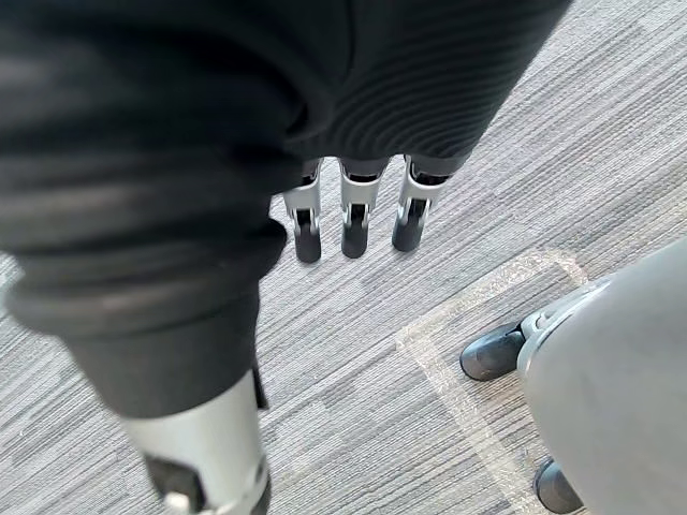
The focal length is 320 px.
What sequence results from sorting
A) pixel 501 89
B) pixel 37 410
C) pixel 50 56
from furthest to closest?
pixel 37 410 > pixel 501 89 > pixel 50 56

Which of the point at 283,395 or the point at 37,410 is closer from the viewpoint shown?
the point at 283,395

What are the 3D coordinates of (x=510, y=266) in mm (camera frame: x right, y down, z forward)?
(285, -5, 522)

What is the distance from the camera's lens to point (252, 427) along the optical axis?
2.81 inches

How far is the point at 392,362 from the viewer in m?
0.556

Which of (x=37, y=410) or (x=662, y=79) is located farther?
(x=37, y=410)

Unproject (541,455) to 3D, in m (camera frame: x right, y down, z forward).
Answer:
(0.309, 0.275, 0.479)

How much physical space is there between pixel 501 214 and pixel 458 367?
26.1 centimetres

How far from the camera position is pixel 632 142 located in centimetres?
49.7

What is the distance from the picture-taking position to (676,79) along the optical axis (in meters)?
0.488

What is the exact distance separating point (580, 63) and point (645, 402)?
24.58 inches

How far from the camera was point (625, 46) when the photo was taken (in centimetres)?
51.5

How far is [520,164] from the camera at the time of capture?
53.8 centimetres

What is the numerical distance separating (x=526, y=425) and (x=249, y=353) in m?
0.566

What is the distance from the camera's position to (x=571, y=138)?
1.711 ft

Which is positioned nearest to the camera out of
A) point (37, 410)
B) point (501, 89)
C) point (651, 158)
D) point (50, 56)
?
point (50, 56)

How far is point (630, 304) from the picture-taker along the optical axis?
6.00 inches

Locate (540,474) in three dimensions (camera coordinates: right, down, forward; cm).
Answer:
(30.5, 30.2, 47.5)

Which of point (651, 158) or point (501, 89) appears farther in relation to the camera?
point (651, 158)

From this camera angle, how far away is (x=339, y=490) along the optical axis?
55.2 cm

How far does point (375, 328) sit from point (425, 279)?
0.123 metres

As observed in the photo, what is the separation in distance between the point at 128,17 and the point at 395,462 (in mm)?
620

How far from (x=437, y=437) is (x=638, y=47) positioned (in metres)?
0.709
